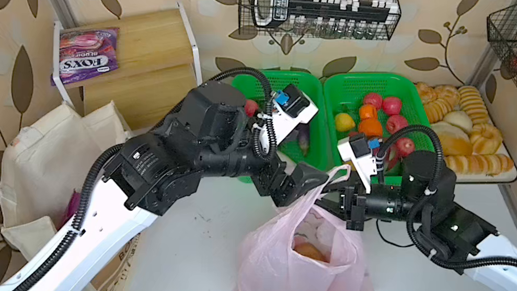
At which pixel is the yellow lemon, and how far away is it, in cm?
(344, 122), 109.0 cm
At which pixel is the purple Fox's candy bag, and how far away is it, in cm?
(84, 53), 81.4 cm
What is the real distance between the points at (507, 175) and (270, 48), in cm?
73.0
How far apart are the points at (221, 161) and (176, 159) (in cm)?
7.1
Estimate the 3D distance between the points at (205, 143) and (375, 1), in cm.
58.5
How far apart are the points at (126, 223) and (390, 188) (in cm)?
41.7
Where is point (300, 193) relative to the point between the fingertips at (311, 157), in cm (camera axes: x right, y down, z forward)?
-2.2, 4.7, -5.3
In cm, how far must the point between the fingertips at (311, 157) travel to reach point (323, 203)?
11.2
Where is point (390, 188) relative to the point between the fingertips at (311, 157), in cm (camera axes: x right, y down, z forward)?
13.2, 5.3, 3.7
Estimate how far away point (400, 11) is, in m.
0.841
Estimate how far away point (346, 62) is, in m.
1.174
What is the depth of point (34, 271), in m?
0.383
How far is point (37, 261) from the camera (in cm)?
40.1
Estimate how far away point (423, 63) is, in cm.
117.3
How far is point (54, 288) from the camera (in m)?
0.384
